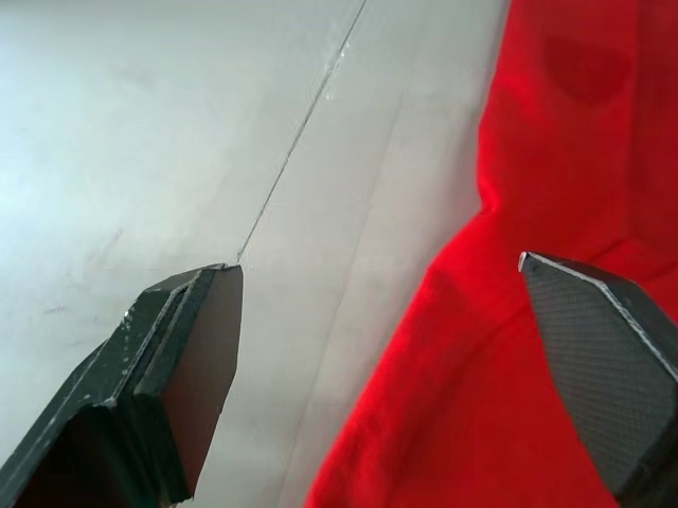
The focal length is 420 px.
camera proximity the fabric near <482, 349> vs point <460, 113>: fabric near <482, 349>
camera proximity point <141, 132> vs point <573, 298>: point <573, 298>
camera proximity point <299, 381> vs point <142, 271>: point <299, 381>
